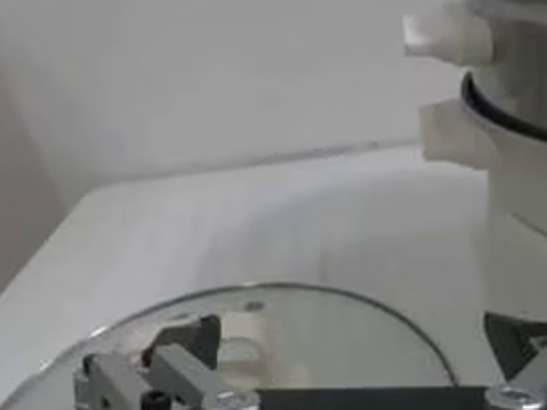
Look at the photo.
Distance between pixel (x=101, y=240) and pixel (x=421, y=282) please
[a] 0.31 meters [b] 0.67 meters [c] 0.15 meters [d] 1.45 meters
a
From the camera's viewpoint, is pixel (x=208, y=161) closer in than pixel (x=101, y=240)?
[a] Yes [b] No
b
depth from camera for pixel (x=196, y=91)
[a] 0.72 meters [b] 1.17 meters [c] 0.45 meters [d] 0.27 meters
a
What's the distance to pixel (x=322, y=15) from the camera position?
[a] 0.68 meters [b] 1.43 meters
a
What's the distance from my viewpoint to pixel (x=31, y=324)?
[a] 0.52 meters [b] 0.77 meters
a
I'm checking: pixel (x=421, y=282) further than 0.29 meters from the camera?
[a] No [b] Yes
b
Please compute the straight-line distance between pixel (x=196, y=91) and pixel (x=31, y=324).
[a] 0.08 meters [b] 0.31 meters [c] 0.16 meters [d] 0.04 meters
b
